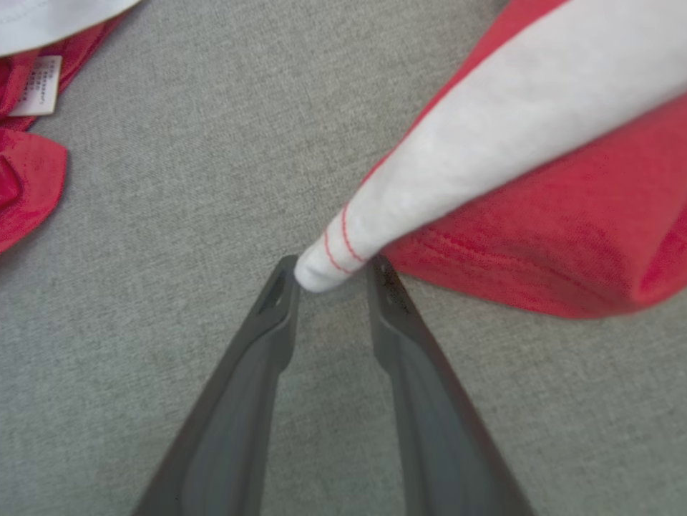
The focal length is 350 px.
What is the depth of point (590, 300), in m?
0.095
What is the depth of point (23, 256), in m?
0.131
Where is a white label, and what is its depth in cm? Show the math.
Pixel: (36, 86)
Edge pixels: (30, 115), (61, 56)
Span in pixels = sqrt((61 - 30)^2 + (115 - 56)^2) = 67 px
Real span: about 2.8 cm
Distance = focal length * real span / span in pixels = 350 * 2.8 / 67 = 14.6 cm
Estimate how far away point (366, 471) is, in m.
0.103
